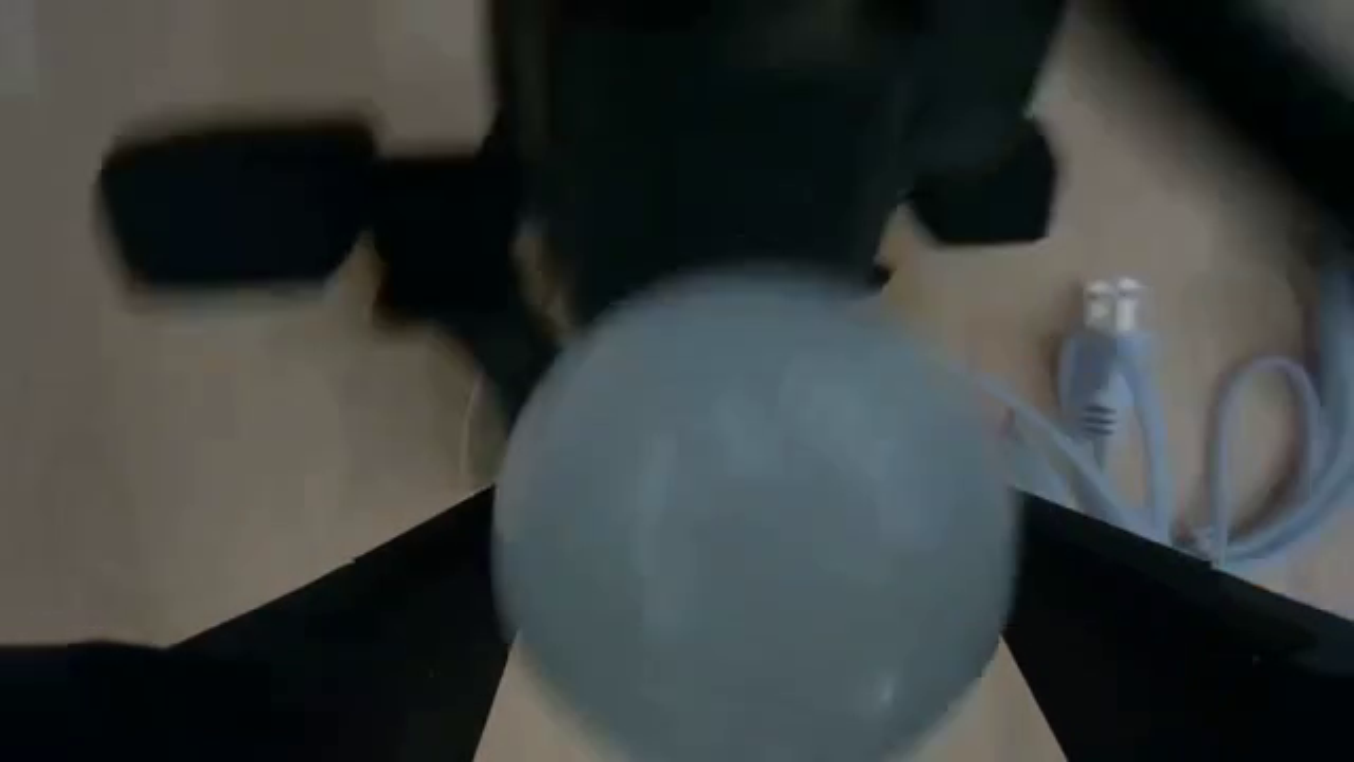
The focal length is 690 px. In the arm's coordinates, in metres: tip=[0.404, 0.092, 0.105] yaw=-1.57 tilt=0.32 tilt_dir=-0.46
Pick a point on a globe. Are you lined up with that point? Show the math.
Globe: pixel (754, 509)
Going straight down, the gripper lands at: (751, 502)
Offset right in the image ≈ -0.009 m
Offset up in the image ≈ 0.009 m
Image right, in the arm's axes = (cos(yaw), sin(yaw)) = (cos(-1.57), sin(-1.57)) = (0.001, -1.000)
Image up, in the arm's axes = (-sin(yaw), cos(yaw)) = (1.000, 0.001)
Move = offset right × image right + offset up × image up = -0.009 × (0.001, -1.000) + 0.009 × (1.000, 0.001) = (0.009, 0.009) m
New position = tip + move = (0.404, 0.092) + (0.009, 0.009) = (0.413, 0.101) m
Distance to move = √(0.009² + 0.009²) = 0.013 m
Lined up (within 0.02 m)? 0.013 < 0.02, so yes
